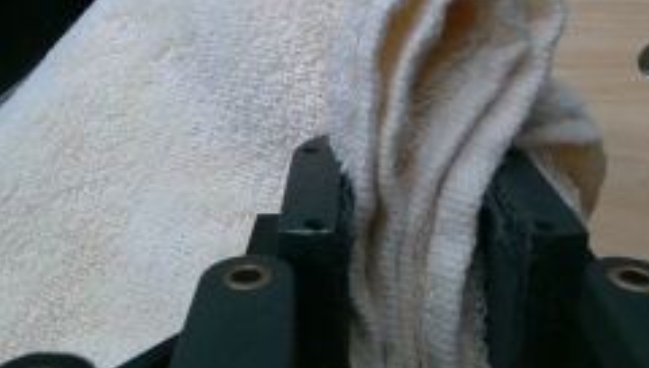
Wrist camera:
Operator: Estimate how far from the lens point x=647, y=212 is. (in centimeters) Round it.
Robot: 27
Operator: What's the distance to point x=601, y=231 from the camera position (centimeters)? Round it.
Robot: 28
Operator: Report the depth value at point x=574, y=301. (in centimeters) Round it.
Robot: 7
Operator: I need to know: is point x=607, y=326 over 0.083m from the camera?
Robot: no
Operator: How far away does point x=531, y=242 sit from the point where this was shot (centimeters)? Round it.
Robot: 7
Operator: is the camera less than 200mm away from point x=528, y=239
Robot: yes
